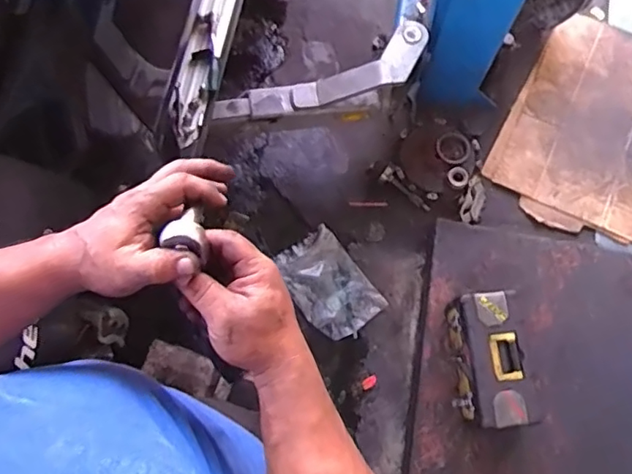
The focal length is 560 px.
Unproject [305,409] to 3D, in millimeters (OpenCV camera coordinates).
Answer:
(-8, 134, 437)

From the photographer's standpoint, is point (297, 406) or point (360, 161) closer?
point (297, 406)

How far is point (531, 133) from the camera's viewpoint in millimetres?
1929

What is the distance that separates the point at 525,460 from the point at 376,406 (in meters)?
0.430

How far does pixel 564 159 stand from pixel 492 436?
95.2 centimetres

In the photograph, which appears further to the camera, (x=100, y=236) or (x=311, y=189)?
(x=311, y=189)

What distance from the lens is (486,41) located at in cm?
159.9

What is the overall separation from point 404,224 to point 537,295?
465 mm

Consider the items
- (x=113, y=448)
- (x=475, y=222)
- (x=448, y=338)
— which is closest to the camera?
(x=113, y=448)

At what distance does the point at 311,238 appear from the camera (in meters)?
1.827

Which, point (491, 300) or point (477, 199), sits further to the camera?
point (477, 199)

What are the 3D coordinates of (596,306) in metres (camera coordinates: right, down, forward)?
(0.839, 0.207, 1.677)

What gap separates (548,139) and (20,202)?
1.691m

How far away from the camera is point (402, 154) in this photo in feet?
6.176

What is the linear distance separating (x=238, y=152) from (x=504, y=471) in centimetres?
125.2

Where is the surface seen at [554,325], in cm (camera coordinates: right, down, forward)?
(70.7, 26.4, 166.5)

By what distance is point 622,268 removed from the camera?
169.9 cm

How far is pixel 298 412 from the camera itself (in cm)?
43.8

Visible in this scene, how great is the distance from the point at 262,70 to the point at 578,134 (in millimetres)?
1120

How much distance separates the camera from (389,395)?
167.9cm

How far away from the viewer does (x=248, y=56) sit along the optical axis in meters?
2.031

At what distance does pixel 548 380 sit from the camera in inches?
63.09

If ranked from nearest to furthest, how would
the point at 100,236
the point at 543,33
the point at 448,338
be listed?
the point at 100,236 → the point at 448,338 → the point at 543,33
